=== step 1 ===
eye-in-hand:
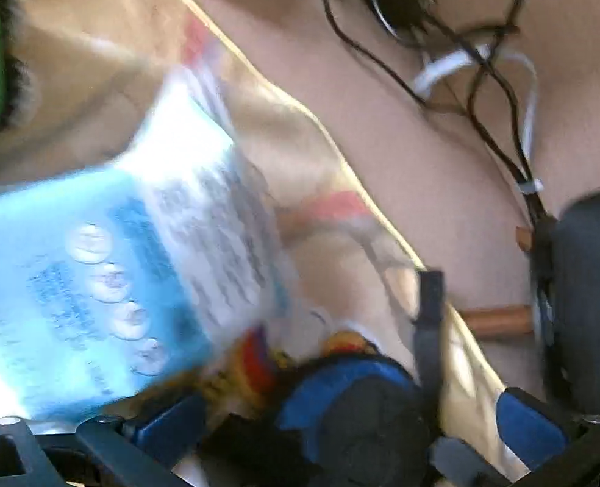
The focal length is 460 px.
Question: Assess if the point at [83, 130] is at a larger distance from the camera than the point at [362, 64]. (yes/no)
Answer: No.

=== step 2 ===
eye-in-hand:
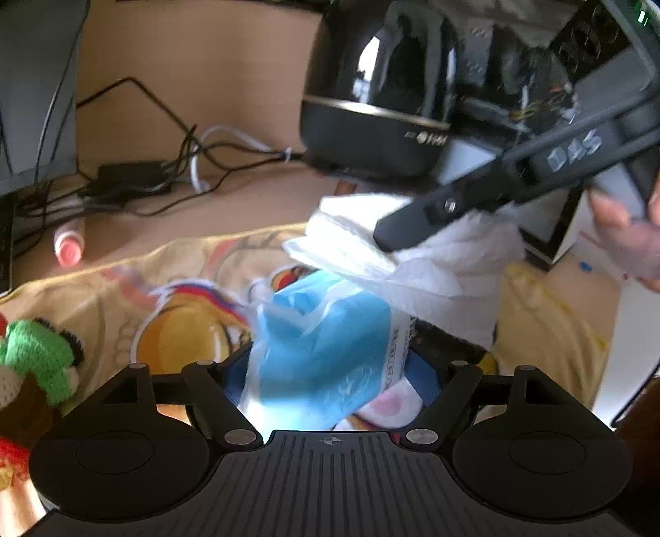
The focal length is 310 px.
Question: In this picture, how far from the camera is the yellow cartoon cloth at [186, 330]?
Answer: 20.2 cm.

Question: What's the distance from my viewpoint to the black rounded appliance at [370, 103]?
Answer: 30.5 cm.

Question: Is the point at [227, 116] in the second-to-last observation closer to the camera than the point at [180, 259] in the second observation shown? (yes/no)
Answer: Yes.

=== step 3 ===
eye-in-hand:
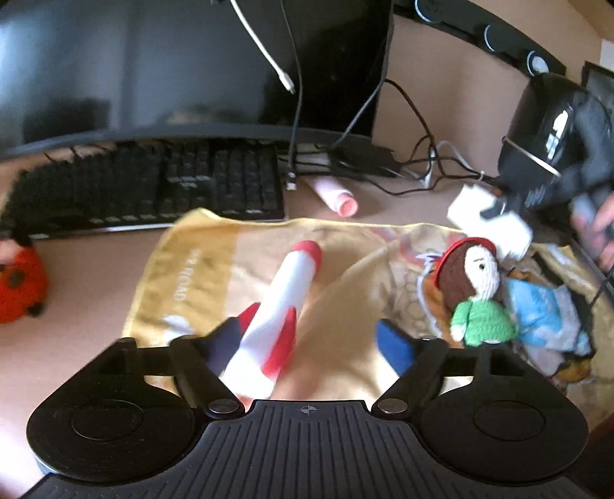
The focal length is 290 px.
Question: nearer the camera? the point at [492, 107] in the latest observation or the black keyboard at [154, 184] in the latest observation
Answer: The black keyboard at [154, 184] in the latest observation.

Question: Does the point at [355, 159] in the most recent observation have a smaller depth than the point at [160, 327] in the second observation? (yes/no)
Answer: No.

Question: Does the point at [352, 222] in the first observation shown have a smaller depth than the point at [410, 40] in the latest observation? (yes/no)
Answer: Yes.

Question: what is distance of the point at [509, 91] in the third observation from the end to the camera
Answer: 27.9 cm.

